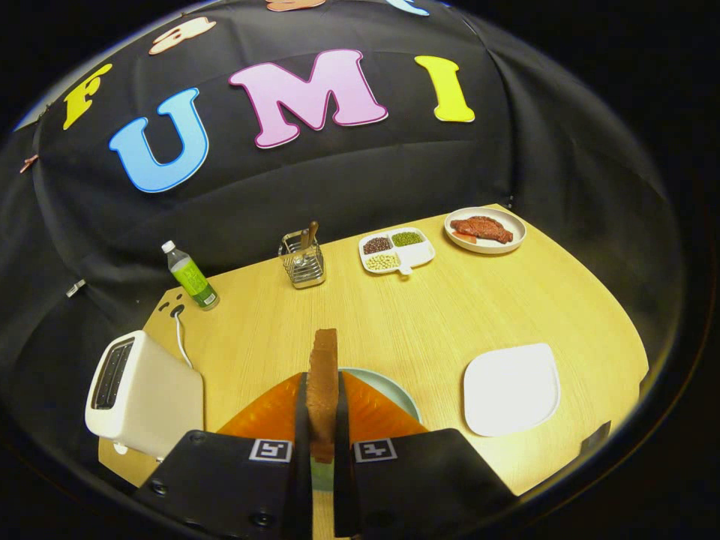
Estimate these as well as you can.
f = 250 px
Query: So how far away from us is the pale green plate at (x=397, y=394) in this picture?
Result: Approx. 10.6 inches.
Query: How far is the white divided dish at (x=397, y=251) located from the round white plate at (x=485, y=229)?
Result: Approx. 8.8 inches.
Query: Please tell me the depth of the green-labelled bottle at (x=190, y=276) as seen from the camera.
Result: Approx. 18.7 inches.
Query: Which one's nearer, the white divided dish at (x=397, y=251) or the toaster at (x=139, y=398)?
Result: The toaster.
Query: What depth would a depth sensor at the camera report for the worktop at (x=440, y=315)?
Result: Approx. 15.1 inches.
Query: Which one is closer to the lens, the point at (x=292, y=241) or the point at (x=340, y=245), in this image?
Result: The point at (x=292, y=241).
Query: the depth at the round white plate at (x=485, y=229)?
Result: Approx. 20.3 inches.
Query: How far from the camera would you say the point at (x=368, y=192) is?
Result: Approx. 25.5 inches.
